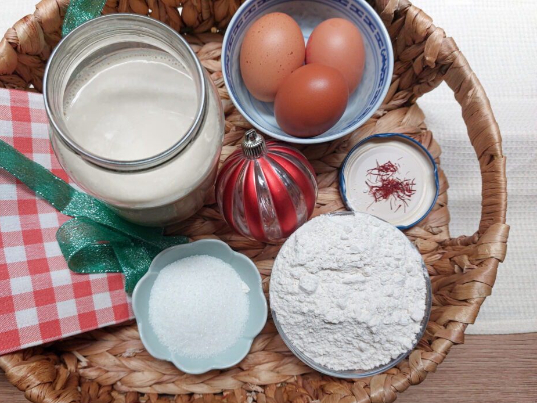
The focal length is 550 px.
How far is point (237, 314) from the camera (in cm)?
38.0
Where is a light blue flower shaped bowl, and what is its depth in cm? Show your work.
Location: (253, 305)
Edges: (141, 339), (259, 273)
Apparent span = √((259 - 141)² + (339 - 273)²) = 135 px
Actual span ≈ 9.3 cm
Distance from the camera = focal length × actual span / apparent span = 550 × 9.3 / 135 = 37.9 cm
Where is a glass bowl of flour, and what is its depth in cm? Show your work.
Location: (349, 294)
Edges: (313, 219), (386, 369)
Apparent span = √((386 - 313)² + (369 - 219)²) = 167 px
Actual span ≈ 10.2 cm
Distance from the camera = focal length × actual span / apparent span = 550 × 10.2 / 167 = 33.6 cm
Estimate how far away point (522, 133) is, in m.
0.43
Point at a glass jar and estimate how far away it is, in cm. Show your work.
Location: (154, 172)
Edges: (88, 22), (179, 220)
Apparent span = √((179 - 88)² + (220 - 22)²) = 218 px
Actual span ≈ 12.1 cm
Distance from the camera = focal length × actual span / apparent span = 550 × 12.1 / 218 = 30.5 cm
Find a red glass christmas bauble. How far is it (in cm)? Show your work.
Location: (266, 189)
Edges: (251, 129), (278, 240)
Apparent span = √((278 - 251)² + (240 - 129)²) = 114 px
Actual span ≈ 7.5 cm
Distance from the camera = focal length × actual span / apparent span = 550 × 7.5 / 114 = 36.2 cm
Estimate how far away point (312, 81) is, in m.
0.34
